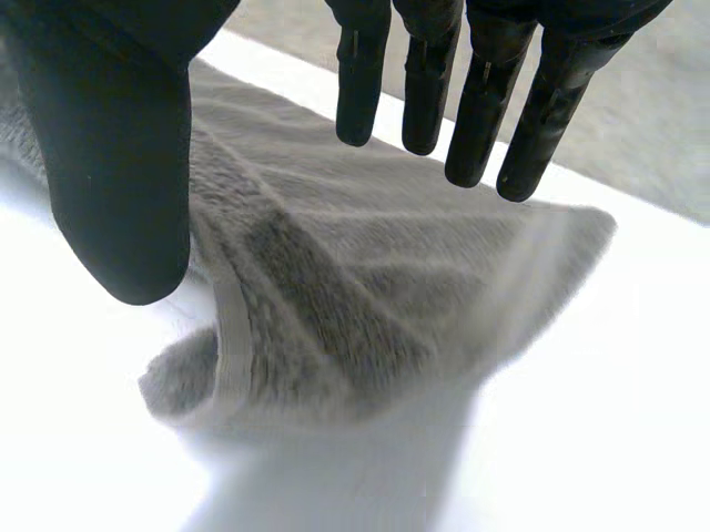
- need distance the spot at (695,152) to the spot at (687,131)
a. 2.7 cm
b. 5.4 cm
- a.
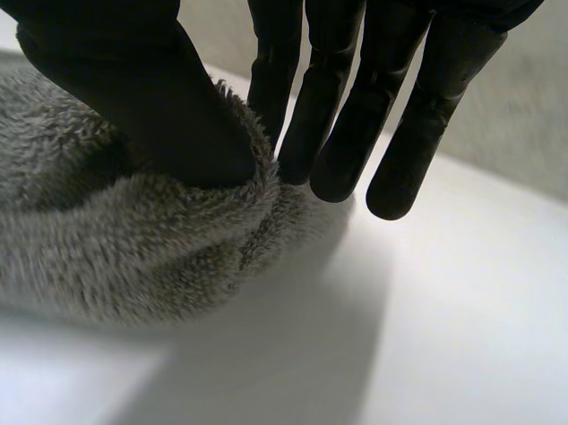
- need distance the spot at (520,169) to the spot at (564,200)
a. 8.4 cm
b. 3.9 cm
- a.
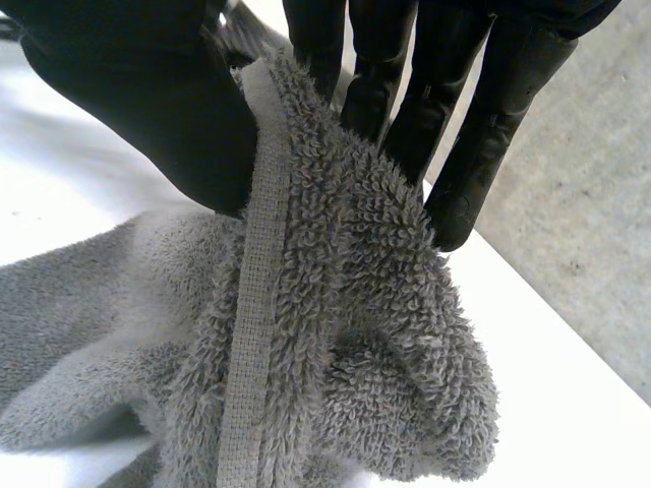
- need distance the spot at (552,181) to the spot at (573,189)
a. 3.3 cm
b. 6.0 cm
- a.
